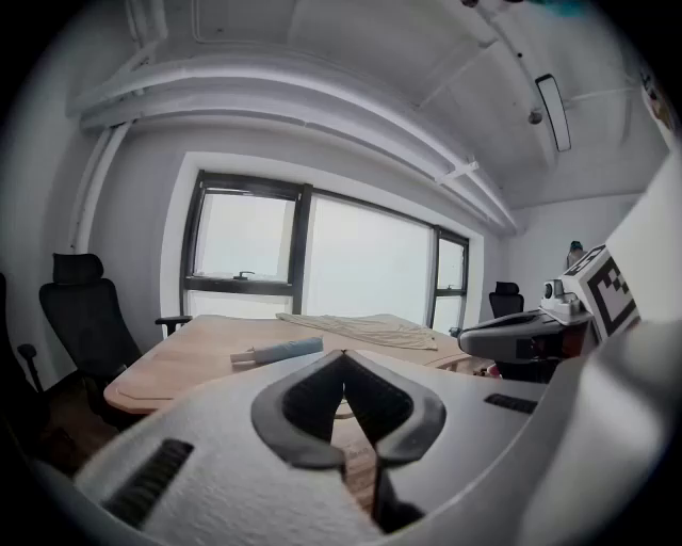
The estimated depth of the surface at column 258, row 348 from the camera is 0.47 metres.
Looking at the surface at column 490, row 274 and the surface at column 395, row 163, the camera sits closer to the surface at column 395, row 163.
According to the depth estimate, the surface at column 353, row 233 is 1.56 metres from the camera.
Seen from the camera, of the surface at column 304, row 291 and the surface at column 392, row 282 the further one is the surface at column 392, row 282.
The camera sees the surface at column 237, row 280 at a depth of 1.14 metres.
